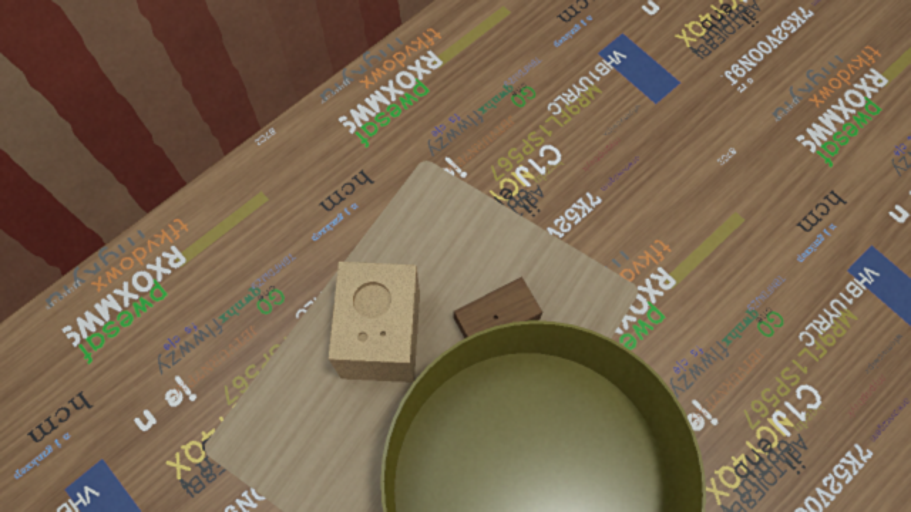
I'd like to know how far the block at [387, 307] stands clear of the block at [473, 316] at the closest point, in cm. 3.1
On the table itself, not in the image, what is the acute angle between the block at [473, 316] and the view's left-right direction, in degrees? 28
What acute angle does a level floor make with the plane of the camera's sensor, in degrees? 20
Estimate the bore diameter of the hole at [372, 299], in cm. 3.1
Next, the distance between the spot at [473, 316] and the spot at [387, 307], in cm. 8.2
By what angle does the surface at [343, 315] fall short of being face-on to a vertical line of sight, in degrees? 0
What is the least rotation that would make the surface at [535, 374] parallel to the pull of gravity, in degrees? 90
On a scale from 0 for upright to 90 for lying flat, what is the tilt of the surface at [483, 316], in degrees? 90
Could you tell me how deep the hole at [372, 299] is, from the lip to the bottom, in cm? 0.8
